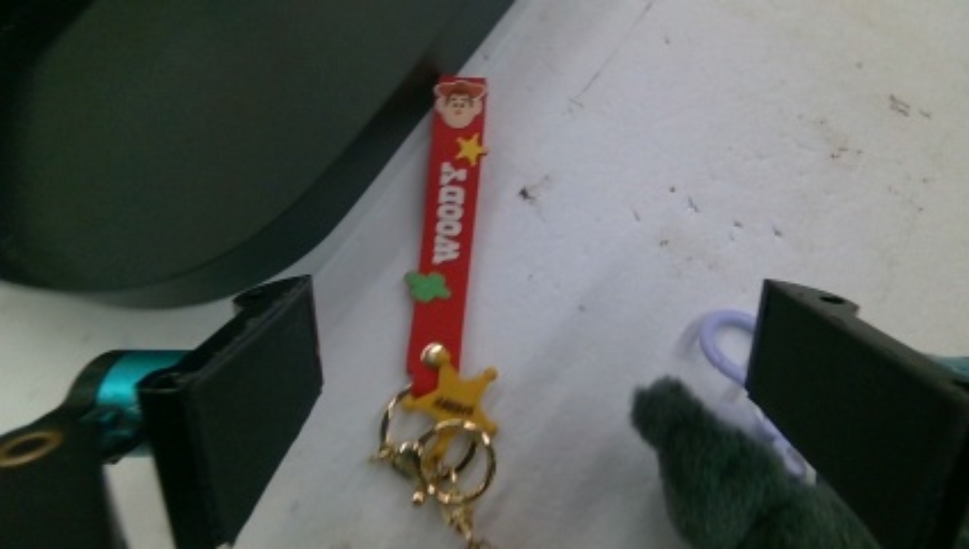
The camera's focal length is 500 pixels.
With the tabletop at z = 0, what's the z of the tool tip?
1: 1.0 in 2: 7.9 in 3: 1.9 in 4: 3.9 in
3
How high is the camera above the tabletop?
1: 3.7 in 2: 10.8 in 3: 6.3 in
3
